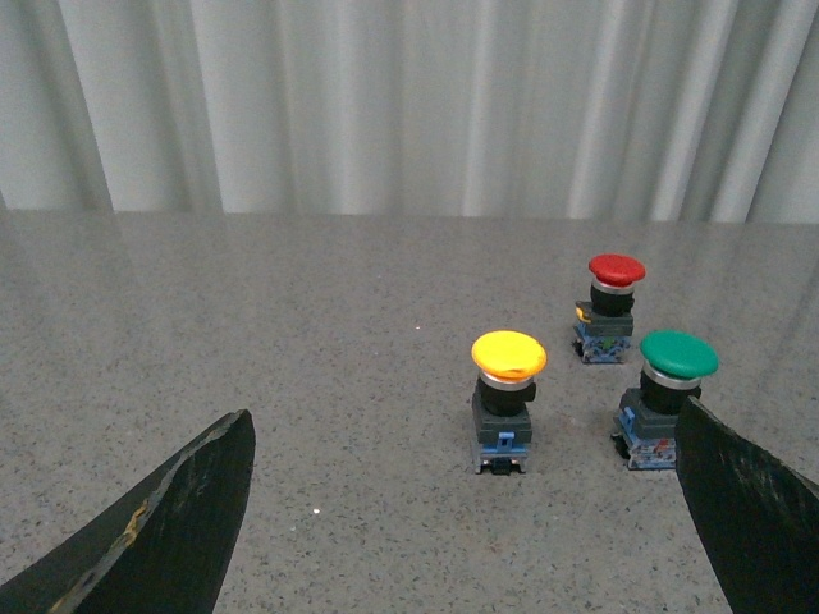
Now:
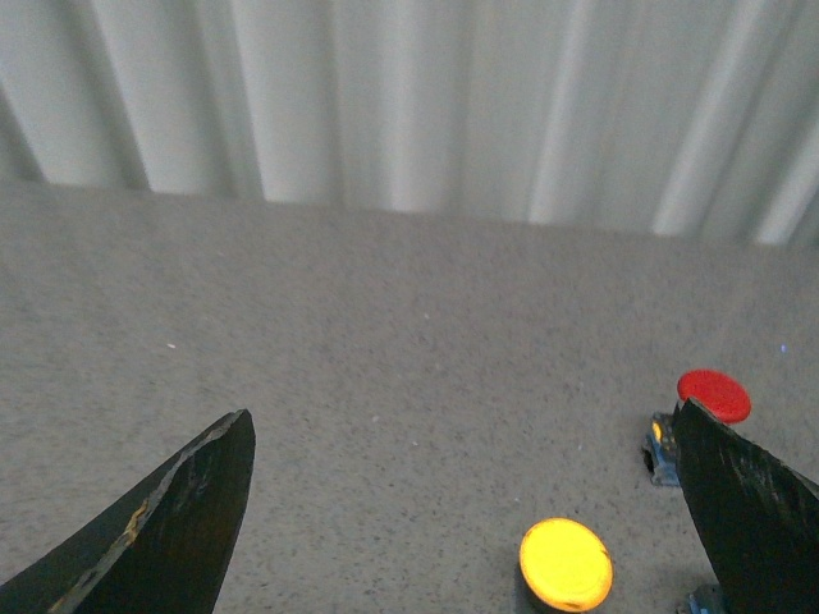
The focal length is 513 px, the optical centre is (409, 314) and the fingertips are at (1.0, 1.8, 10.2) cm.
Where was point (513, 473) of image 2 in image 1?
[465, 366]
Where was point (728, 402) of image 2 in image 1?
[628, 267]
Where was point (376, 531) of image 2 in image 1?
[348, 410]
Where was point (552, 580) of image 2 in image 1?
[499, 360]
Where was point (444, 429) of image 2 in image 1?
[402, 343]
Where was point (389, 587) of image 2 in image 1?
[364, 443]
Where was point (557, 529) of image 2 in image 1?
[500, 335]
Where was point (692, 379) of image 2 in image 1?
[600, 259]
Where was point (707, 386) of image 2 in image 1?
[611, 262]
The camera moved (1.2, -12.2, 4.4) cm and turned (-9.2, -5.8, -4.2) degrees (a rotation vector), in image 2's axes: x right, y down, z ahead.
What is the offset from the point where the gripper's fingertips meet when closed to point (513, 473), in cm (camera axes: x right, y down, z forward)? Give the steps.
In image 1: (465, 366)
Lens distortion: small
With the camera's turn undone = (465, 366) rotated by (9.2, 5.8, 4.2) degrees = (517, 290)
Shift in y = 290 - 473 = -183 px
Pixels from centre = 290 - 314 = -24 px
Depth = (focal length * move down - pixels from centre * move ahead) / shift = (513 * (-12.2) - (-24) * 4.4) / (-183) = (-6258.6 - (-105.6)) / (-183) = -6153 / (-183) = 33.6 cm
Right of the camera = (x - centre x) * depth / focal length = (513 - 409) * 33.6 / 513 = 6.8 cm
Down from the camera = (y - centre y) * depth / focal length = (473 - 314) * 33.6 / 513 = 10.4 cm
Offset = (right, down, depth) - fingertips = (6.8, 10.4, 33.6) - (1.0, 1.8, 10.2) = (5.8, 8.6, 23.4) cm
If I closed now, would that point be between the fingertips? no
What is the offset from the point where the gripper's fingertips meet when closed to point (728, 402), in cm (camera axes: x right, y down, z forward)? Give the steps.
In image 1: (628, 267)
Lens distortion: small
With the camera's turn undone = (628, 267) rotated by (9.2, 5.8, 4.2) degrees = (706, 197)
Shift in y = 197 - 402 = -205 px
Pixels from centre = 197 - 314 = -117 px
Depth = (focal length * move down - pixels from centre * move ahead) / shift = (513 * (-12.2) - (-117) * 4.4) / (-205) = (-6258.6 - (-514.8)) / (-205) = -5743.8 / (-205) = 28.0 cm
Right of the camera ≈ 17.7 cm
Down from the camera ≈ 4.9 cm
Offset = (right, down, depth) - fingertips = (17.7, 4.9, 28.0) - (1.0, 1.8, 10.2) = (16.7, 3.1, 17.8) cm
If I closed now, would that point be between the fingertips? no
